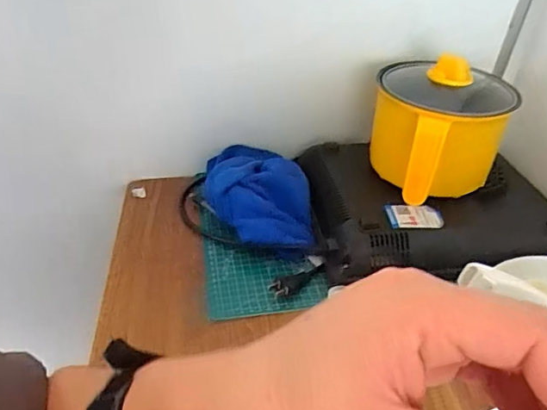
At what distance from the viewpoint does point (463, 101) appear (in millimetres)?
634

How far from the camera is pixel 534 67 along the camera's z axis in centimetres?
72.0

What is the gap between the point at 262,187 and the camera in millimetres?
624

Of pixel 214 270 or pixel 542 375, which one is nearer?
pixel 542 375

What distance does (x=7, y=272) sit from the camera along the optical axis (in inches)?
33.74

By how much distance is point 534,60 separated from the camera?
0.714 meters

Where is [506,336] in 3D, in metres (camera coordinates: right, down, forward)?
(0.068, 0.038, 0.143)

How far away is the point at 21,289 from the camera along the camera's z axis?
0.854 metres

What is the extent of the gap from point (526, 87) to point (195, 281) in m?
0.574

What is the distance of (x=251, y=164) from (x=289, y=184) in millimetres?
64

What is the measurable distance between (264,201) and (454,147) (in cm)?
23.4

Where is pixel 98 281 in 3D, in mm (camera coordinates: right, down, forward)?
(-295, 128, 835)

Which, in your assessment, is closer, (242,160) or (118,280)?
(118,280)

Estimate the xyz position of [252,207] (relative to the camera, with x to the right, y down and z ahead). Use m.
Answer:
(-0.026, 0.002, 0.613)

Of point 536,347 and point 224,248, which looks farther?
point 224,248

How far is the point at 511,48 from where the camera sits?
0.704 m

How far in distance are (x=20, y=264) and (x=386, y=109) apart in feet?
2.146

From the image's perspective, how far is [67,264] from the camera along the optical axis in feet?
2.720

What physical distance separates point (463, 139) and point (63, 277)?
0.663 metres

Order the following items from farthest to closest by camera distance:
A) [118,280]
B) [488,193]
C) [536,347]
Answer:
1. [488,193]
2. [118,280]
3. [536,347]

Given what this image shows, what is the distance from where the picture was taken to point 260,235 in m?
0.605

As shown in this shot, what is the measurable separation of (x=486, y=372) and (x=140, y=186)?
2.010ft

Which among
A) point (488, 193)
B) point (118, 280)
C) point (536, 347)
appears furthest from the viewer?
point (488, 193)
